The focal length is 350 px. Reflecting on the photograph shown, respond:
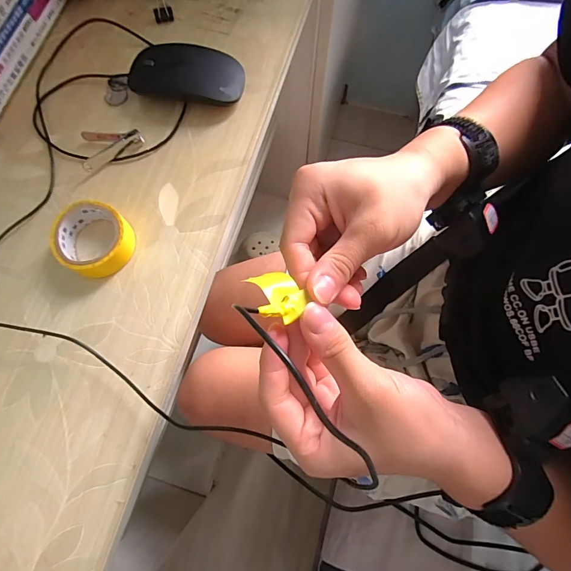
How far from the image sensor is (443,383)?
365 millimetres

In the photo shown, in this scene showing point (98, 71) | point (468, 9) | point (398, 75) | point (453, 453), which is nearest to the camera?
point (453, 453)

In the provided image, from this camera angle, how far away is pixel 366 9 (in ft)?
3.21

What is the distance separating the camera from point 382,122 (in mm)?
1264

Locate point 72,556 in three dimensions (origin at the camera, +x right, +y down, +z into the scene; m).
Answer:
(-0.149, 0.189, 0.239)

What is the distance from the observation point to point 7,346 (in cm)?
28.2

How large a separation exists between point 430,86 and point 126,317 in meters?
0.77

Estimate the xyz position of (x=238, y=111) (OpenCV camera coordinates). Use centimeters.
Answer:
(-4.6, -16.8, 34.8)

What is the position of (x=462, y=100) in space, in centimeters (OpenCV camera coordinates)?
(31.3, -32.7, 64.4)

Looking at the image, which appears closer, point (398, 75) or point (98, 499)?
point (98, 499)

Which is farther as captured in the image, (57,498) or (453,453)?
(57,498)

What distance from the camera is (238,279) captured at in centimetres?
48.3

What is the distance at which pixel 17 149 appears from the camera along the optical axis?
0.34 m

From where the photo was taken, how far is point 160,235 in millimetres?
310

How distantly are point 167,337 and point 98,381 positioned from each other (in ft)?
0.20

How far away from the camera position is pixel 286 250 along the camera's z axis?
217 millimetres

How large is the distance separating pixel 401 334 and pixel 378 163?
218 mm

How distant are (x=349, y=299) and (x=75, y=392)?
0.22 m

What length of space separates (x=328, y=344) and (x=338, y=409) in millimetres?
38

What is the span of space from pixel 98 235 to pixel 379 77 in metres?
1.16

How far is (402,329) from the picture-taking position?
1.287 ft

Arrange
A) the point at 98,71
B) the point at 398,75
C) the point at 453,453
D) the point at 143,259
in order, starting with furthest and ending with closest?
the point at 398,75, the point at 98,71, the point at 143,259, the point at 453,453
